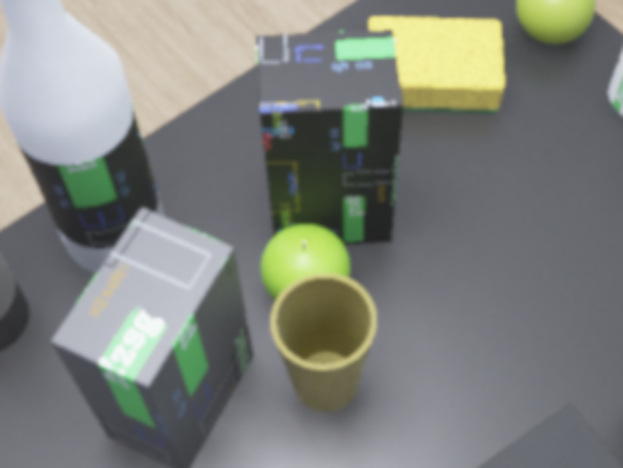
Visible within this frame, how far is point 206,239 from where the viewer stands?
2.041 ft

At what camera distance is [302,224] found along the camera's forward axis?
2.533 ft

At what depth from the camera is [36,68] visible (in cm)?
61.1

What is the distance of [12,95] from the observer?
0.630m

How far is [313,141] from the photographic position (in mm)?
679

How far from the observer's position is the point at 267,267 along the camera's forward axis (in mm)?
746

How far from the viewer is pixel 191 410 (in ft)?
2.201
